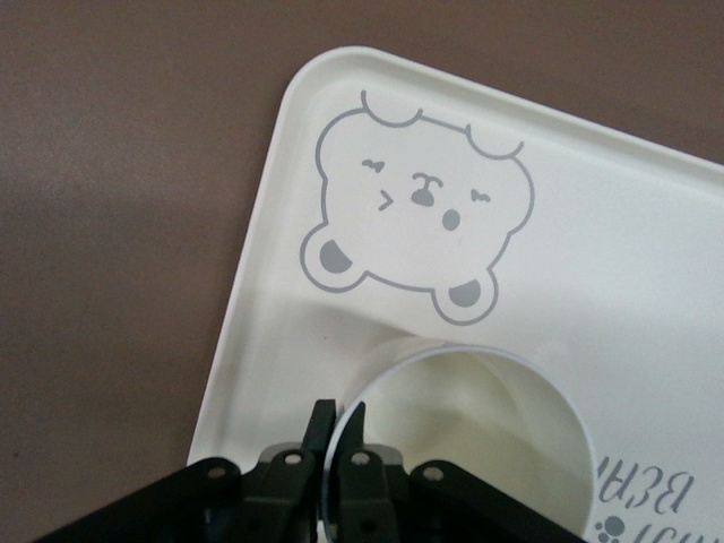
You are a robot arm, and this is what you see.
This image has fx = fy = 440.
How far is the point at (577, 97) from the upright white cup located at (499, 441) in mm?
=> 164 mm
Distance of the point at (580, 147) from the lens in mm?
=> 207 mm
Identify whichever of the upright white cup located at (499, 441) and the point at (602, 396) lies farther from the camera.
=> The point at (602, 396)
